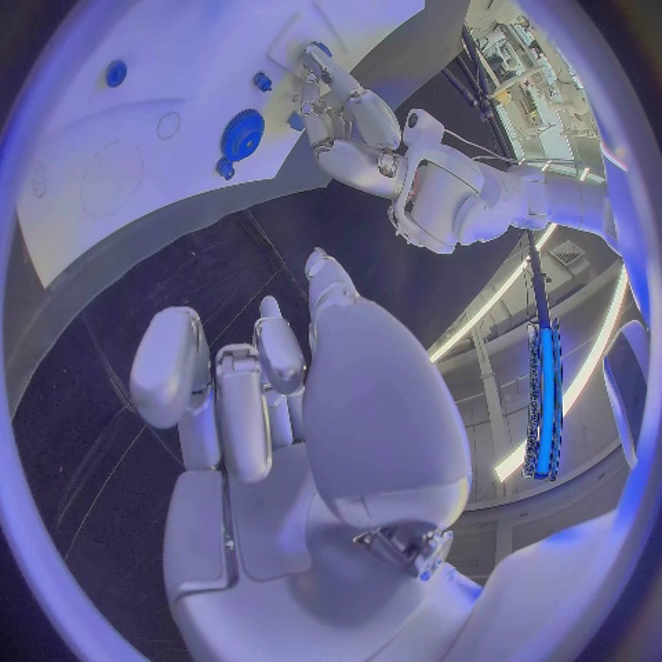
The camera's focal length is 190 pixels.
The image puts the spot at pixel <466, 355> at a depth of 236.8 centimetres.
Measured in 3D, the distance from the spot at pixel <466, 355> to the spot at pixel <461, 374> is 25.6 centimetres.
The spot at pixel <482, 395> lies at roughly 200.2 centimetres from the camera.
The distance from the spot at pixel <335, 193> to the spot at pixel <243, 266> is 51.3 centimetres.
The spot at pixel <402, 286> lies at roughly 101.1 centimetres from the camera.
